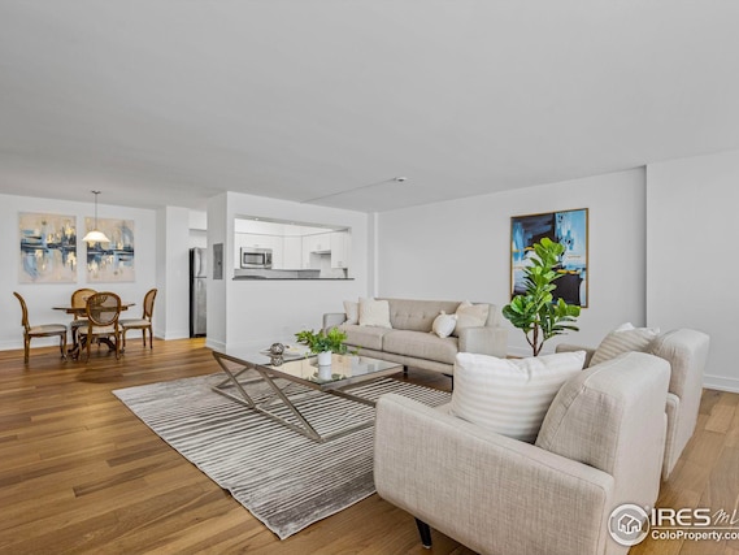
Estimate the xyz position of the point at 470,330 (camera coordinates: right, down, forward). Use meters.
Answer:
(1.00, 0.53, 4.03)

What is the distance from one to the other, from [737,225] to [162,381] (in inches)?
241

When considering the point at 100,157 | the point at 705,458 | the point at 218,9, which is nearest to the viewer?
the point at 218,9

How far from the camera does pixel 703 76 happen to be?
8.77 ft

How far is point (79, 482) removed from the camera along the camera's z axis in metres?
2.17

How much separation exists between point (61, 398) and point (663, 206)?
21.3ft

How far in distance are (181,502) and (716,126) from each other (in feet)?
15.9

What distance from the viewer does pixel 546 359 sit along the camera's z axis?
157 cm

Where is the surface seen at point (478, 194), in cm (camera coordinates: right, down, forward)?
(169, -129, 635)

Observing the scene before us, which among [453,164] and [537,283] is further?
[453,164]

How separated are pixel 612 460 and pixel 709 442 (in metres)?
2.48

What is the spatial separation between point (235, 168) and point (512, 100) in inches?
124

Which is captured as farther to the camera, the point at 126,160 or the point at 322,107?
the point at 126,160

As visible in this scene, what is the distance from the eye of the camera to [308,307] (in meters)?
7.11

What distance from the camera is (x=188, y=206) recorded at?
7112 mm

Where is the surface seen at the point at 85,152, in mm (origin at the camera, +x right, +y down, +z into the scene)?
(-2927, -1281, 4018)

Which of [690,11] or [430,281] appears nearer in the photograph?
[690,11]

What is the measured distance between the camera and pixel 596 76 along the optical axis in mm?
2646

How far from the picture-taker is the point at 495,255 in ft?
20.4

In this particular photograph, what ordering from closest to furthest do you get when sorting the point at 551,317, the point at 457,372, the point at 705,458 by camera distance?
the point at 457,372, the point at 705,458, the point at 551,317

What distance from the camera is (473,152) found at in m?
4.25

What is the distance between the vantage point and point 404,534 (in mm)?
1811

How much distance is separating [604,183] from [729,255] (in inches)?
59.1
